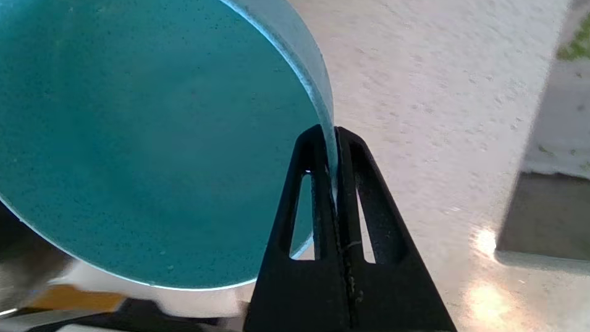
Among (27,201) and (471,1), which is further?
(471,1)

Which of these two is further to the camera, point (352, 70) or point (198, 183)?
point (352, 70)

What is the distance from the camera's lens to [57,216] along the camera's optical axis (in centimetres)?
14.8

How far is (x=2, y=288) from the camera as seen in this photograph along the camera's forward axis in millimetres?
227

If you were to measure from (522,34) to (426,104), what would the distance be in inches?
3.47

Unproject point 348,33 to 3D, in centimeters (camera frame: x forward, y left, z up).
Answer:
(32.7, -4.4, 10.9)

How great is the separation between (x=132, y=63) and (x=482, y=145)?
301mm

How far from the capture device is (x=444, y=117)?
13.53 inches

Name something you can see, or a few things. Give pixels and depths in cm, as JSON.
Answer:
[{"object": "bowl", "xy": [130, 114], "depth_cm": 16.4}]

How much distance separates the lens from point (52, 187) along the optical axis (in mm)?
148

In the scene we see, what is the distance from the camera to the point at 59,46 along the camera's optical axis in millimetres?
138

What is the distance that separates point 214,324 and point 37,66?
0.423 meters

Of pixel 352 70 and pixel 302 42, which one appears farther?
pixel 352 70

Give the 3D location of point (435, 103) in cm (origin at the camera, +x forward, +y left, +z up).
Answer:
(34.0, -12.0, 5.4)

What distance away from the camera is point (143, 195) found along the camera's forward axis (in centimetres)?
17.0

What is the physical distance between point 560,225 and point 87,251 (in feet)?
1.593

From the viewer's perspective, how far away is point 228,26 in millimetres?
142

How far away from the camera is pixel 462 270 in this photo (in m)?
0.404
